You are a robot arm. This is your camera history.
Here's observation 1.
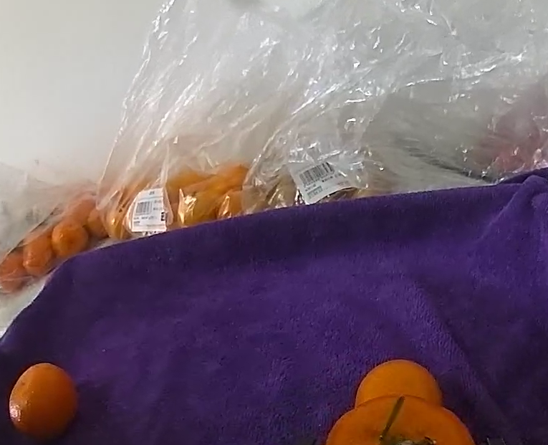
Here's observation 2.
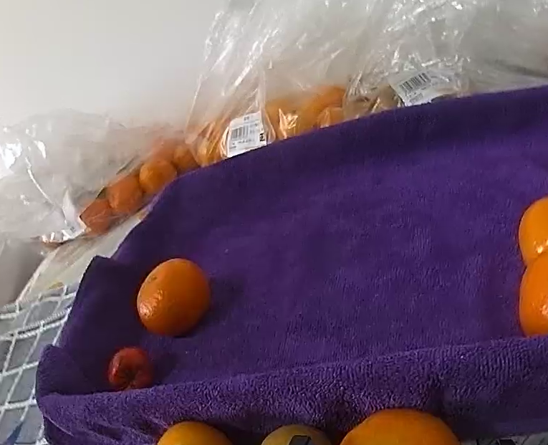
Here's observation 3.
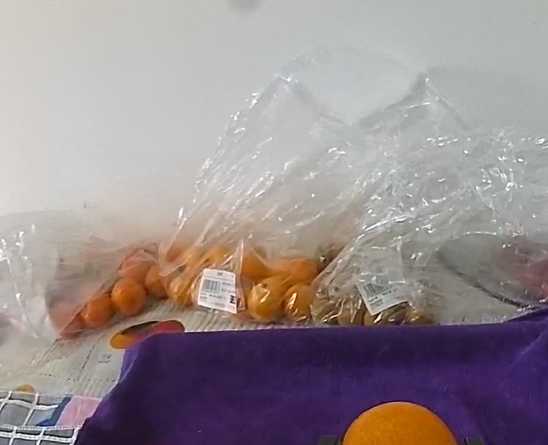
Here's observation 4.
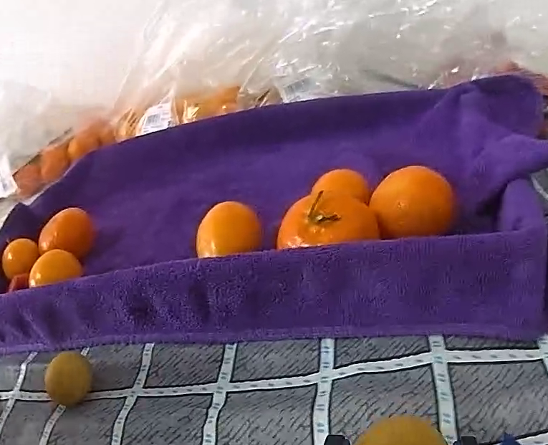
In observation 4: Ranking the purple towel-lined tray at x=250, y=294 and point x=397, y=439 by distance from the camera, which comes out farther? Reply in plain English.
My answer is the purple towel-lined tray at x=250, y=294.
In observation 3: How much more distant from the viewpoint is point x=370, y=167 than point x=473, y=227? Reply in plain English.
About 83 mm further away.
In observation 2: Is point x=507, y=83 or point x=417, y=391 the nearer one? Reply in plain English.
Point x=417, y=391 sits closer.
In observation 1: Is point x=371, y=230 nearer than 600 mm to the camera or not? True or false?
true
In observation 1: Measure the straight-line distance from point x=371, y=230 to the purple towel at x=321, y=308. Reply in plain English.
Approximately 58 mm.
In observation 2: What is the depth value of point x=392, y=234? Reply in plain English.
Roughly 218 mm.
